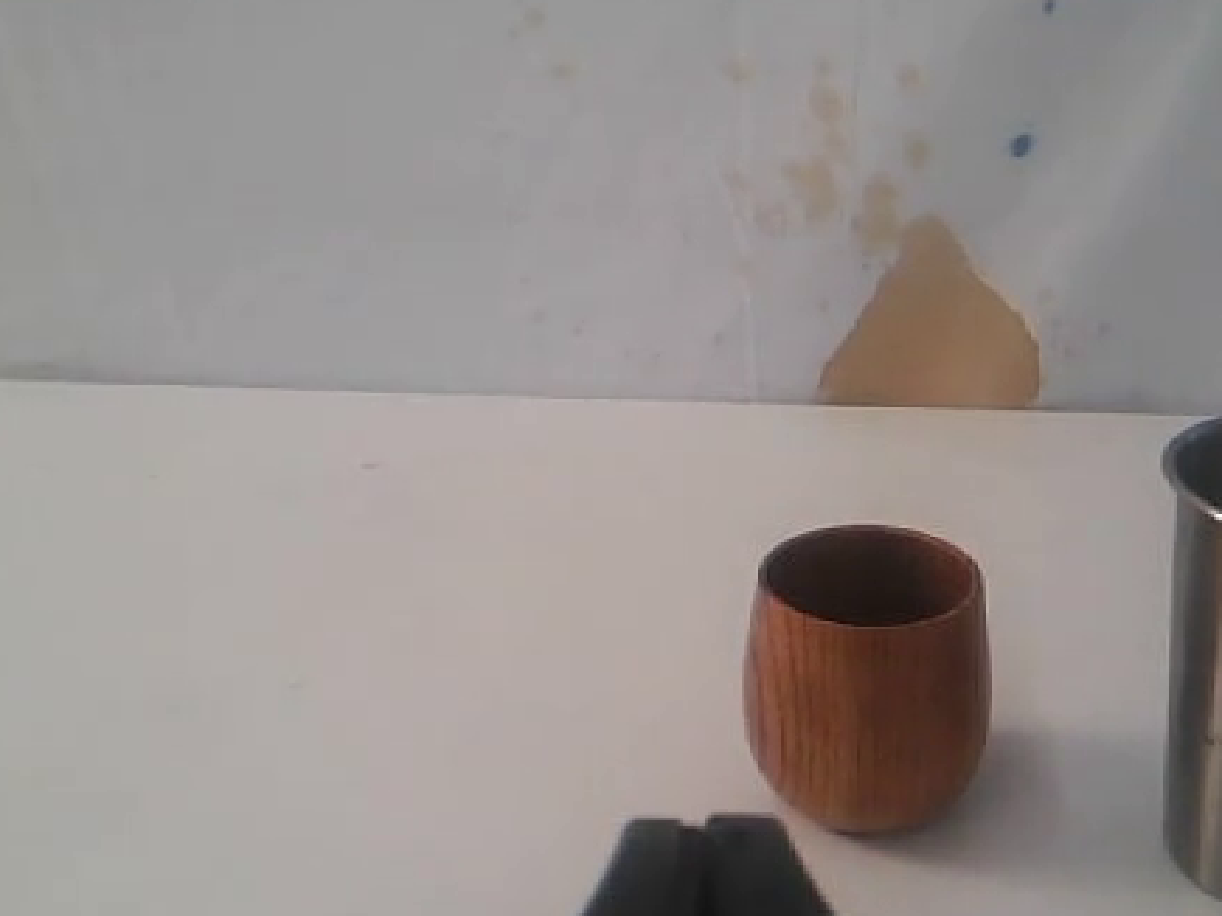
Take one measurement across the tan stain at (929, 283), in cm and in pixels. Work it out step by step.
Actual span ≈ 9.9 cm
Edge pixels: (929, 217), (929, 406)
Span in the image = 406 − 217 = 189 px
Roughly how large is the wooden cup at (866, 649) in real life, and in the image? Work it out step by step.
Actual span ≈ 9.4 cm
Edge pixels: (866, 526), (866, 830)
Span in the image = 830 − 526 = 304 px
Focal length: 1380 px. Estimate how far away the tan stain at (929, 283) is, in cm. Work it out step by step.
Distance from the camera = focal length × actual span / span in the image = 1380 × 9.9 / 189 = 72.3 cm
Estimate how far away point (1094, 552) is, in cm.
58.0
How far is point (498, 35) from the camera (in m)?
0.671
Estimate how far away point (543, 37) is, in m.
0.669
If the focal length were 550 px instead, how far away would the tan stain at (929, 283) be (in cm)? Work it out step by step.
Distance from the camera = focal length × actual span / span in the image = 550 × 9.9 / 189 = 28.8 cm
